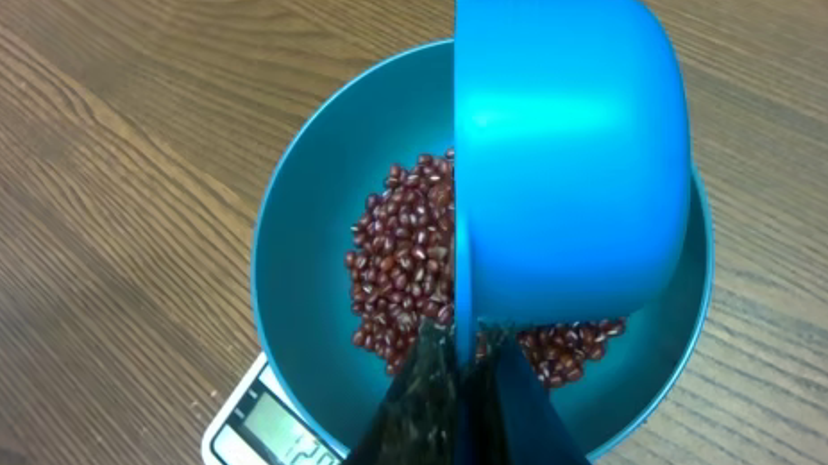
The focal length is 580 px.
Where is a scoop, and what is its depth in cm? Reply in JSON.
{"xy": [571, 115], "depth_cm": 10.7}
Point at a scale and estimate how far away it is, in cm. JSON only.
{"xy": [261, 440], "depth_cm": 26.8}
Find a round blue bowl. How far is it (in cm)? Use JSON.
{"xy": [385, 122], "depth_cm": 26.5}
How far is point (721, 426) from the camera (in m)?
0.261
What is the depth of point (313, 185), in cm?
24.7
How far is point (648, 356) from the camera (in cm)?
21.6
